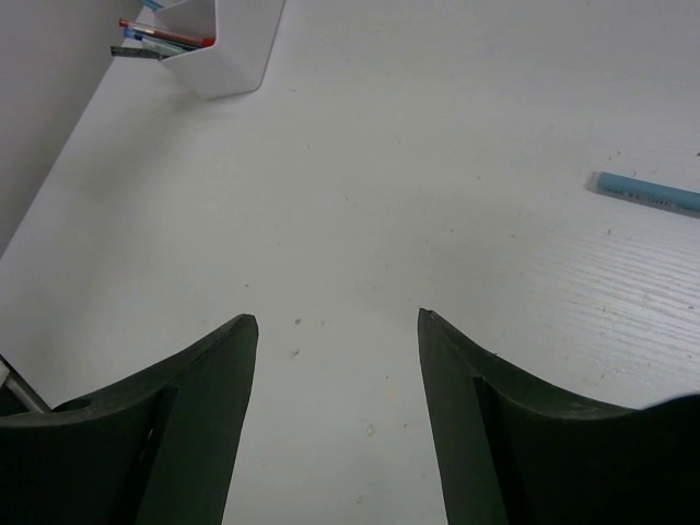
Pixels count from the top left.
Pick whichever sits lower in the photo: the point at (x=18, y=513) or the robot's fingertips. the point at (x=18, y=513)
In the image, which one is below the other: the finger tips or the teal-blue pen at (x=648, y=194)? the finger tips
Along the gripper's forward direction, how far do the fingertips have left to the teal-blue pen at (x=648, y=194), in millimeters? 129mm
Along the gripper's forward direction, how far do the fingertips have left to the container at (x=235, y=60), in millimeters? 368mm
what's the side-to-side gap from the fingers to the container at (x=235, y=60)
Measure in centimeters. left by 11.4cm
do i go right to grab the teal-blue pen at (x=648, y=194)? yes
